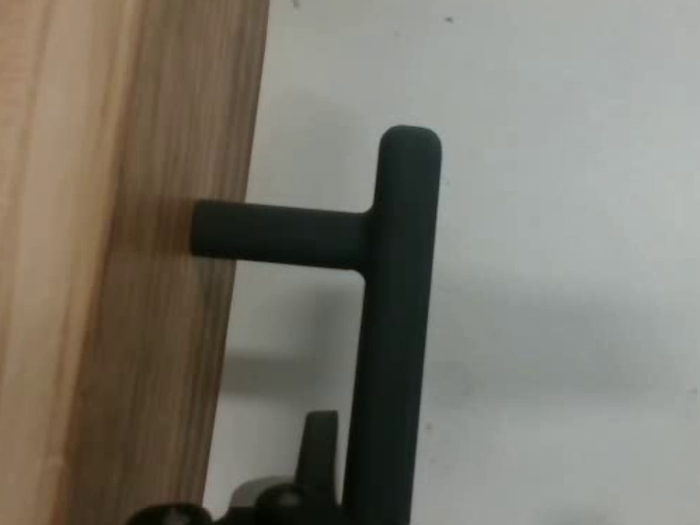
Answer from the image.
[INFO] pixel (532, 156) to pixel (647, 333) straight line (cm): 7
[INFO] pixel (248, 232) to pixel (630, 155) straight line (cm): 15
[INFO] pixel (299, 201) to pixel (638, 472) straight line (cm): 13
